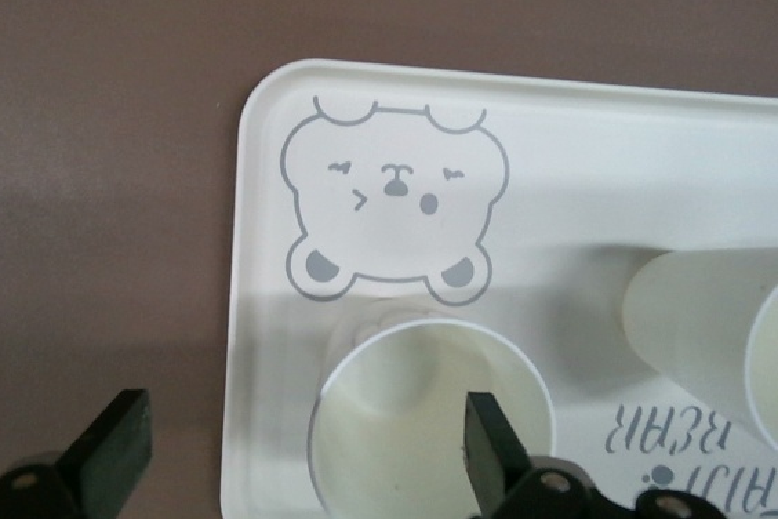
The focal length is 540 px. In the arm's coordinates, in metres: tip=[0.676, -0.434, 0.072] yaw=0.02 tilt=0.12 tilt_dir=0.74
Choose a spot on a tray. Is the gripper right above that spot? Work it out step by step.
Tray: at (266, 225)
Going straight down, the gripper lands at: (306, 412)
Gap right in the image ≈ -0.015 m
Gap up in the image ≈ 0.059 m
Image right, in the arm's axes = (cos(yaw), sin(yaw)) = (cos(0.02), sin(0.02)) = (1.000, 0.020)
Image up, in the arm's axes = (-sin(yaw), cos(yaw)) = (-0.020, 1.000)
Move = gap right × image right + gap up × image up = -0.015 × (1.000, 0.020) + 0.059 × (-0.020, 1.000) = (-0.016, 0.059) m
New position = tip + move = (0.676, -0.434) + (-0.016, 0.059) = (0.660, -0.375) m
Distance to move = √((-0.016)² + 0.059²) = 0.061 m
Lined up (within 0.02 m)? 0.061 ≥ 0.02, so no
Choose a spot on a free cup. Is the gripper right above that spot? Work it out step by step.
Free cup: at (695, 318)
Going straight down, the gripper lands at: (306, 412)
Gap right in the image ≈ 0.144 m
Gap up in the image ≈ 0.022 m
Image right, in the arm's axes = (cos(yaw), sin(yaw)) = (cos(0.02), sin(0.02)) = (1.000, 0.020)
Image up, in the arm's axes = (-sin(yaw), cos(yaw)) = (-0.020, 1.000)
Move = gap right × image right + gap up × image up = 0.144 × (1.000, 0.020) + 0.022 × (-0.020, 1.000) = (0.144, 0.025) m
New position = tip + move = (0.676, -0.434) + (0.144, 0.025) = (0.820, -0.409) m
Distance to move = √(0.144² + 0.025²) = 0.146 m
Lined up (within 0.02 m)? 0.146 ≥ 0.02, so no
